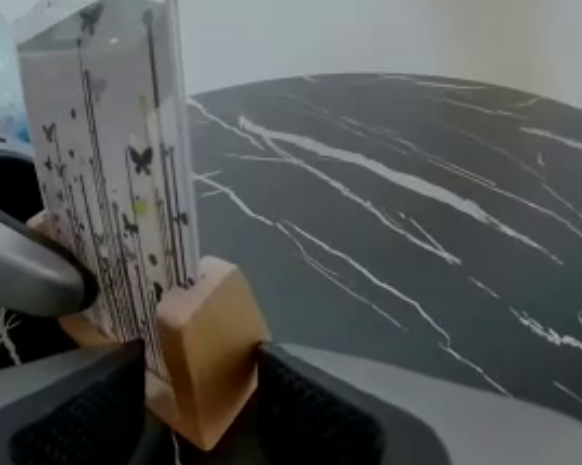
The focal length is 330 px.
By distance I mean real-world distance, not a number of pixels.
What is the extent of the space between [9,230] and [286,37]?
460mm

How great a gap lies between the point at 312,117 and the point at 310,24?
0.201 meters

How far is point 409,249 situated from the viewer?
0.168 meters

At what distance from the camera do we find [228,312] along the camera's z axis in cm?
10.7

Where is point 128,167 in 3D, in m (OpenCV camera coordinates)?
(-0.050, -0.020, 0.091)

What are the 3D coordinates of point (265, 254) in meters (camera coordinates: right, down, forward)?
(-0.013, 0.012, 0.176)

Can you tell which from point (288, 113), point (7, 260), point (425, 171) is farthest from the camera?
point (288, 113)

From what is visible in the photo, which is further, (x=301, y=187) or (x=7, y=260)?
(x=301, y=187)

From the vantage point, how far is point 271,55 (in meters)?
0.455

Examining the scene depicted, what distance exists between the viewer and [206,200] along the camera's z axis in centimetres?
22.5

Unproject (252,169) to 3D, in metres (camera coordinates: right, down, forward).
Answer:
(-0.030, -0.049, 0.254)

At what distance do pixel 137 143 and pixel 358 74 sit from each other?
0.430 metres

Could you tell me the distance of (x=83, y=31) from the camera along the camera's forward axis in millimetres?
76

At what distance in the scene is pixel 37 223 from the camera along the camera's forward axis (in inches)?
4.46

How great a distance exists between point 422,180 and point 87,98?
0.653ft

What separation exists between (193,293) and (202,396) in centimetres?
3.2

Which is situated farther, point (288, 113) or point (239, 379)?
point (288, 113)

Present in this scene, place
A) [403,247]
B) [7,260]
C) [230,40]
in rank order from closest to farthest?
1. [7,260]
2. [403,247]
3. [230,40]

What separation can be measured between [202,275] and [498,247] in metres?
0.145

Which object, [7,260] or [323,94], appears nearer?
[7,260]

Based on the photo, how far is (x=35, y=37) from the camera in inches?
3.24

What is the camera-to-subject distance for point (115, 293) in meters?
0.104

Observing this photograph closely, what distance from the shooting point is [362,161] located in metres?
0.243
